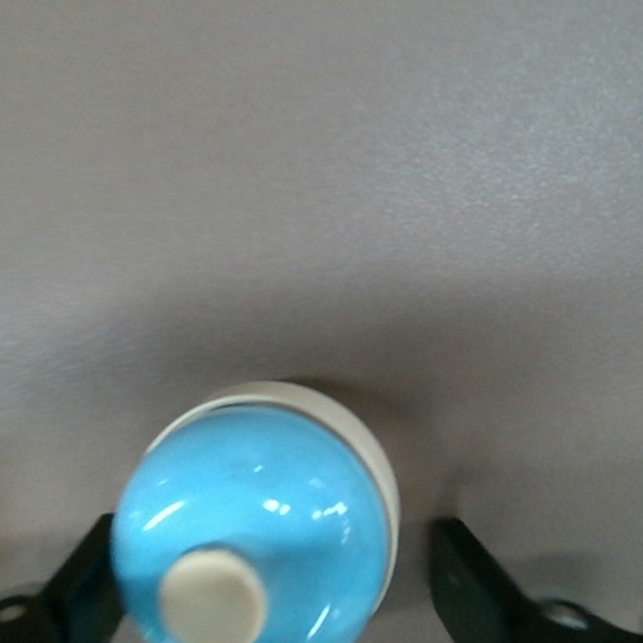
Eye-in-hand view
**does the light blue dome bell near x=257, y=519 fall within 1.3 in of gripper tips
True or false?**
False

